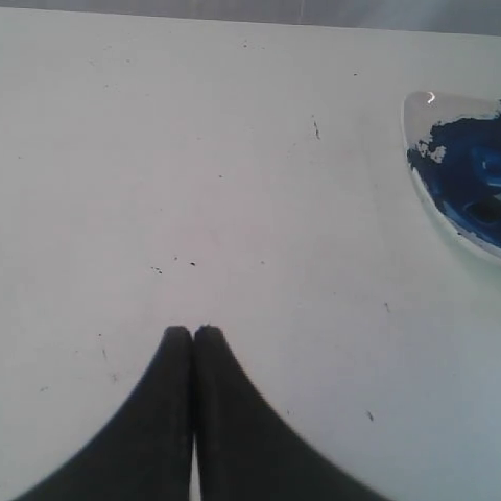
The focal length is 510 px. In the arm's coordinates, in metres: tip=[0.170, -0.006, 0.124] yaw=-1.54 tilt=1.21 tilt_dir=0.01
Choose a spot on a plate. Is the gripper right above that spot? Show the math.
Plate: pixel (426, 177)
Spot straight below the gripper: below the picture
Gap right in the picture ≈ 0.184 m
Gap up in the picture ≈ 0.241 m
Picture right, in the arm's axes = (cos(yaw), sin(yaw)) = (cos(-1.54), sin(-1.54)) = (0.031, -1.000)
Picture up, in the arm's axes = (-sin(yaw), cos(yaw)) = (1.000, 0.031)
Move = gap right × picture right + gap up × picture up = 0.184 × (0.031, -1.000) + 0.241 × (1.000, 0.031) = (0.247, -0.177) m
Target = tip + move = (0.170, -0.006) + (0.247, -0.177) = (0.417, -0.183) m
Distance to move = √(0.247² + (-0.177)²) = 0.304 m
Lined up (within 0.02 m)? 0.304 ≥ 0.02, so no
